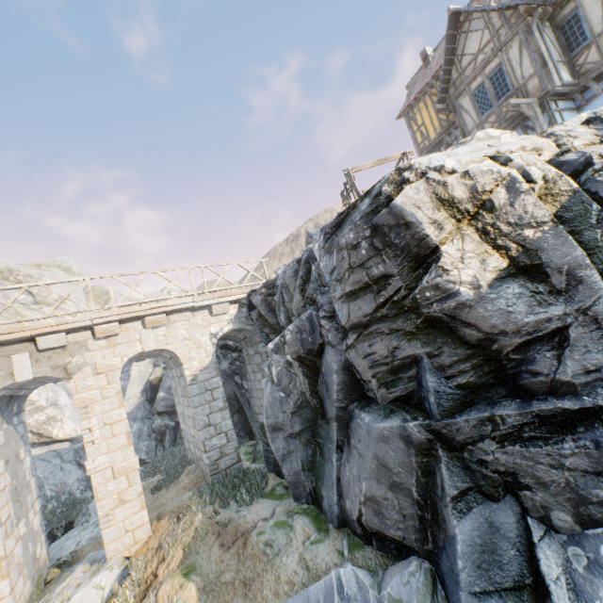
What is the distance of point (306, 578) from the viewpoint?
579 cm

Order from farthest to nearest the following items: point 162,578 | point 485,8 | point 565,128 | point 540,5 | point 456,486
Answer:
point 485,8
point 540,5
point 162,578
point 565,128
point 456,486

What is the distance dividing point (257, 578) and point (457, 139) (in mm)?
21567

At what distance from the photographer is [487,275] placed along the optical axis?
4852 millimetres

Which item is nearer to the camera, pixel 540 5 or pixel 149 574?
pixel 149 574

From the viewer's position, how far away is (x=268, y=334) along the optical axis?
36.1ft

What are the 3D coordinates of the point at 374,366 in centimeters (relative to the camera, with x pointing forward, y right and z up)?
(606, 147, -132)

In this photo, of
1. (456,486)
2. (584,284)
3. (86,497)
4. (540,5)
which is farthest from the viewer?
(86,497)

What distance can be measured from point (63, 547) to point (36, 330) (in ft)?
27.5

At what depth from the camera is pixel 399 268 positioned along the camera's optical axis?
224 inches

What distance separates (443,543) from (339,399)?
293cm

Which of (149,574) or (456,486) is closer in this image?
(456,486)

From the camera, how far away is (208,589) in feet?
20.5

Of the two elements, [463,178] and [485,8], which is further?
[485,8]

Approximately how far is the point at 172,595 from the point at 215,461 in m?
3.84

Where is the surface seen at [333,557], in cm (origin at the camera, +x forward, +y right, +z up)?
(607, 64, -515)

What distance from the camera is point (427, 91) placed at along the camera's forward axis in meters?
18.1

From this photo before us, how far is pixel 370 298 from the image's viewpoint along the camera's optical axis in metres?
6.04

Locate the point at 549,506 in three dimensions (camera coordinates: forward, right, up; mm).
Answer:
(4328, 3564, -2942)

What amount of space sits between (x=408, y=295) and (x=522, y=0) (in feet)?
44.7

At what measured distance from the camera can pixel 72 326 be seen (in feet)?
28.7

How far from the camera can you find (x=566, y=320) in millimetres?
4375

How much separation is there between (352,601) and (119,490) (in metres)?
7.08
